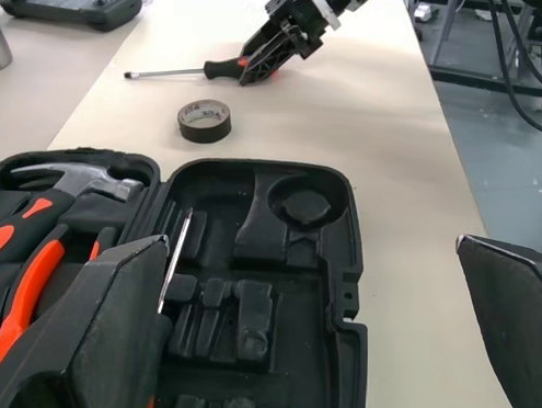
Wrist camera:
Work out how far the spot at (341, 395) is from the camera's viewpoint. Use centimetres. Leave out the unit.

21.0

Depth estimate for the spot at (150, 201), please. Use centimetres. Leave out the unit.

31.9

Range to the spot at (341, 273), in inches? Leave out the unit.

10.4

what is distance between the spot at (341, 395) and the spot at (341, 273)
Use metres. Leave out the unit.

0.076

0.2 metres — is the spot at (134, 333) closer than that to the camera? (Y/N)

Y

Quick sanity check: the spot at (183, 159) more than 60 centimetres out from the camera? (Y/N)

N

